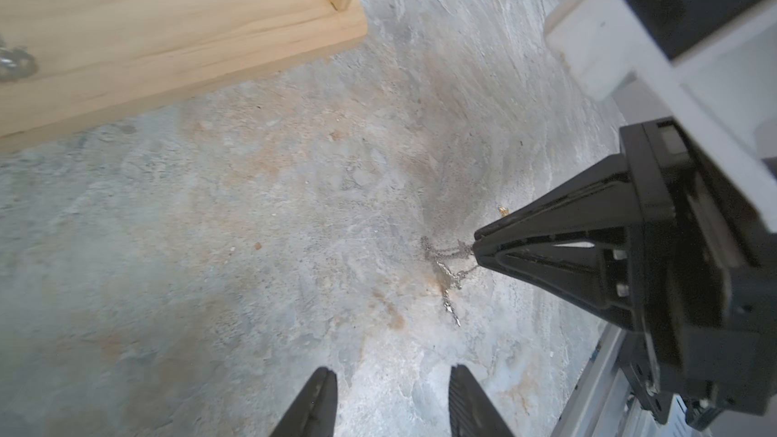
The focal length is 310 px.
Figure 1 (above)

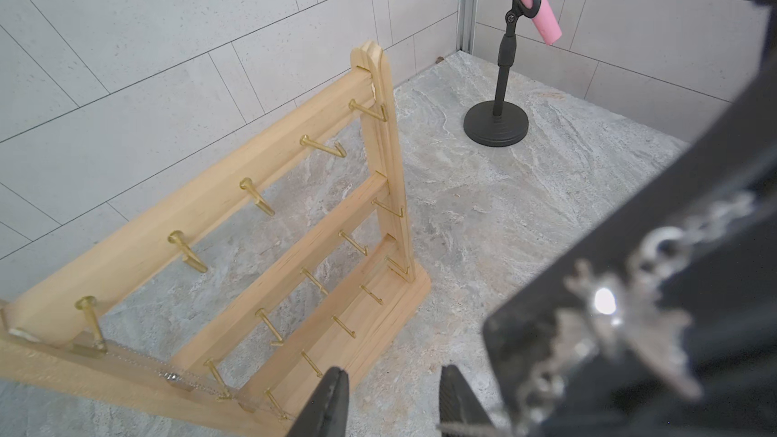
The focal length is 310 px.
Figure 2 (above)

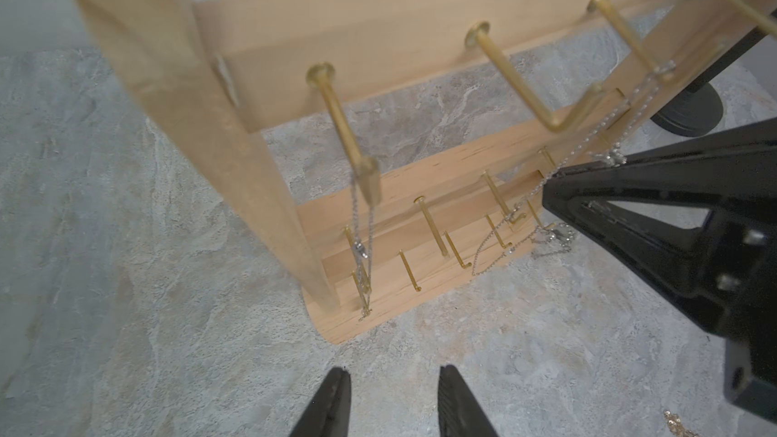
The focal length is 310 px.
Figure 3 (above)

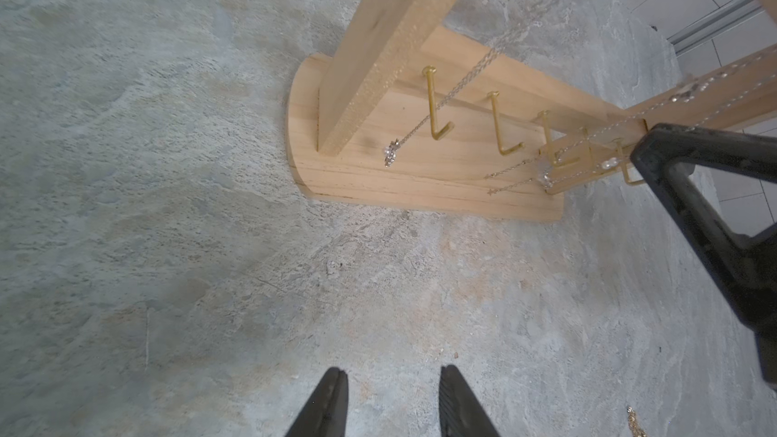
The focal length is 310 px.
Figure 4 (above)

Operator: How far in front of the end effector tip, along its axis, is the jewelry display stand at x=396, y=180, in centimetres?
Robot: 12.7 cm from the fingertips.
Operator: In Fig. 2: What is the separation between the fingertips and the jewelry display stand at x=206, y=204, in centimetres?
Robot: That's about 12.1 cm.
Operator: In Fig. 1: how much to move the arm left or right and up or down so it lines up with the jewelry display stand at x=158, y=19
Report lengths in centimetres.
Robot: Needs 12.3 cm left and 9.6 cm up to point at the jewelry display stand at x=158, y=19.
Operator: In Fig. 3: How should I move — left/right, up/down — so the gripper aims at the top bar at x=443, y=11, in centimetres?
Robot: 1.0 cm right and 9.2 cm up to line up with the top bar at x=443, y=11.
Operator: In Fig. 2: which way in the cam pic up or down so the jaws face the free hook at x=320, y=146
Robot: Go up.
